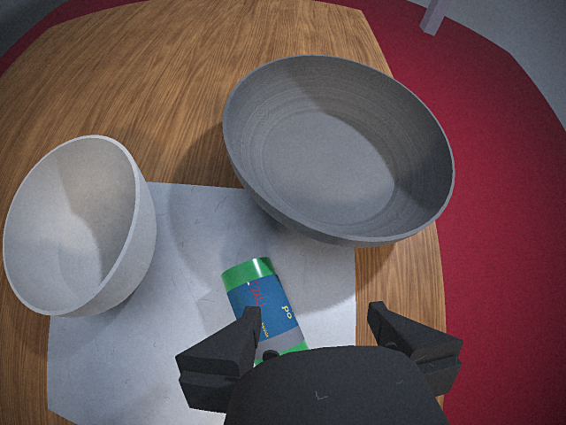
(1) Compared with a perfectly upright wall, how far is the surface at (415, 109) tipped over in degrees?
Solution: 7
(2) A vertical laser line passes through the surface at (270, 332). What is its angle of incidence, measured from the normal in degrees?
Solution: 5
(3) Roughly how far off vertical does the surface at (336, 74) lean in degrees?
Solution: 17
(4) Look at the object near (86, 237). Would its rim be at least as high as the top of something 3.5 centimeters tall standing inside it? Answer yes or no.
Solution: yes
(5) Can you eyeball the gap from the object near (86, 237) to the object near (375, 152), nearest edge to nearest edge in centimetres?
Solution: 7.2
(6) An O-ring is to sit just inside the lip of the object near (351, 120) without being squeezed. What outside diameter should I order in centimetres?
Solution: 22.9
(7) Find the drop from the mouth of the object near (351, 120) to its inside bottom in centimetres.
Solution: 6.5
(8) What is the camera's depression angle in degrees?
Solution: 65
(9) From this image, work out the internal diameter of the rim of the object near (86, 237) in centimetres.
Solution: 15.2
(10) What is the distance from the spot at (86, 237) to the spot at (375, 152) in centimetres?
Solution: 34.5
